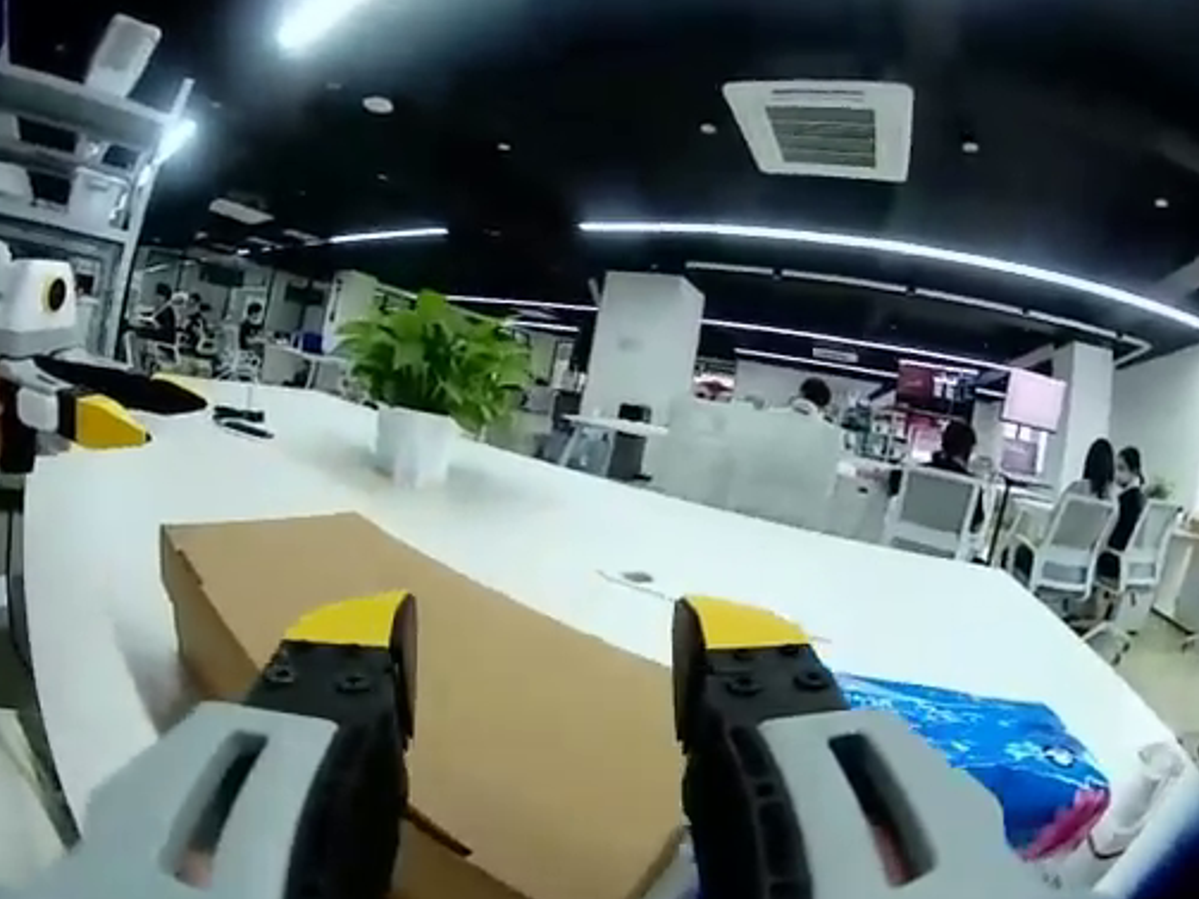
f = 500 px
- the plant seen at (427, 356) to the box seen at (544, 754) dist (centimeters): 71.1
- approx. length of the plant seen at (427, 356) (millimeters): 328
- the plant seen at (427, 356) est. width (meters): 0.185
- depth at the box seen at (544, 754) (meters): 0.132
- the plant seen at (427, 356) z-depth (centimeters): 80.4
